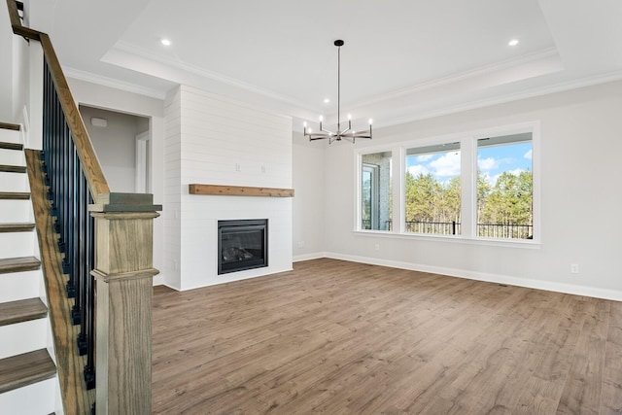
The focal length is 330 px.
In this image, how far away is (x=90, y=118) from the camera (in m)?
5.21

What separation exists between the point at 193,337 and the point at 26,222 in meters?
1.57

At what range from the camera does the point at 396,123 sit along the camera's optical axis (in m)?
6.32

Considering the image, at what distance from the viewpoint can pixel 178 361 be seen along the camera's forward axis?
2.52m

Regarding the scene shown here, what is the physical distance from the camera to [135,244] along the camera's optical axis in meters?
1.07

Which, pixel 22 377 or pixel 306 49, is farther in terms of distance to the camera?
pixel 306 49

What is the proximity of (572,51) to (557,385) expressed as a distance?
132 inches

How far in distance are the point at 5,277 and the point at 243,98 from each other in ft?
13.8

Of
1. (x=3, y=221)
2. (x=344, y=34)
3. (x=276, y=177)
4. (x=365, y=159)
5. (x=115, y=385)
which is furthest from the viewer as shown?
(x=365, y=159)

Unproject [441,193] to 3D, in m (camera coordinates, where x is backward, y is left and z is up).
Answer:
(-5.92, -2.34, 0.24)

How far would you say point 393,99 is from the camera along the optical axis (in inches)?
222

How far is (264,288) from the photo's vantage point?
4.73 m

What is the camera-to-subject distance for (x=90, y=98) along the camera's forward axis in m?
4.30

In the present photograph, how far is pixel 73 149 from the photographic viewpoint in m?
1.52

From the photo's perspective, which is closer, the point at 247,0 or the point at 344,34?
the point at 247,0

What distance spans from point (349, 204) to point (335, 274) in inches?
77.0

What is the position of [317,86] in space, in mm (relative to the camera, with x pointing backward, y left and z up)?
(-5293, -101, 1930)

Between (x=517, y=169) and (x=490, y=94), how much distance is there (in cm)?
121

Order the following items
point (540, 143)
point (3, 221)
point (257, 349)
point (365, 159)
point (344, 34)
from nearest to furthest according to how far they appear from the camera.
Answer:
point (3, 221)
point (257, 349)
point (344, 34)
point (540, 143)
point (365, 159)

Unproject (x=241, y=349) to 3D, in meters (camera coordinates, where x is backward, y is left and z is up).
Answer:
(-2.72, 0.57, -1.17)

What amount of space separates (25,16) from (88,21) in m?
0.47

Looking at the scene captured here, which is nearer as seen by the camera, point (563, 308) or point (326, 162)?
point (563, 308)

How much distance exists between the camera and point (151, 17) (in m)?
3.36
